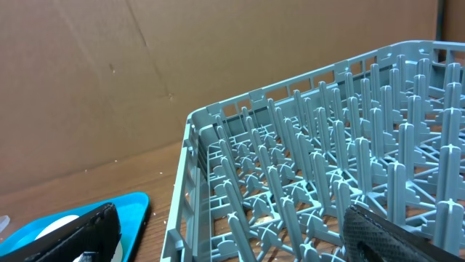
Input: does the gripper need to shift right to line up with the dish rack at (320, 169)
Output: Yes
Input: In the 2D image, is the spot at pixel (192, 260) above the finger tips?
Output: No
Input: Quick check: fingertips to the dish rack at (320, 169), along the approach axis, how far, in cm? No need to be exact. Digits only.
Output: 16
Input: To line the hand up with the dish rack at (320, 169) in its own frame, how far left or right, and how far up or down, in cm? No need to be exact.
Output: right: 10, down: 8
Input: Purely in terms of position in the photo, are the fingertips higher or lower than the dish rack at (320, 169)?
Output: Lower
